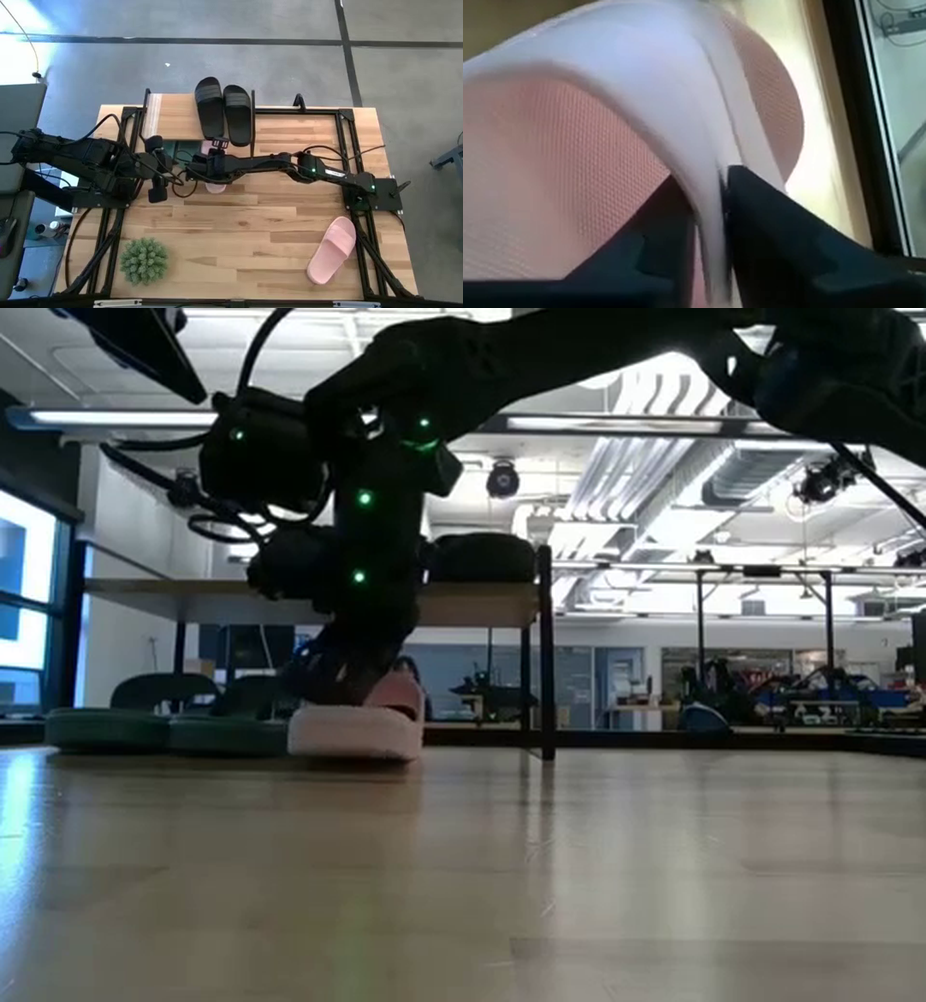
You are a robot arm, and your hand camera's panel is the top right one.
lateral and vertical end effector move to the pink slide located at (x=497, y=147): Left 0.054 meters, then up 0.007 meters
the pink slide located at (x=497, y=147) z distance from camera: 0.113 meters
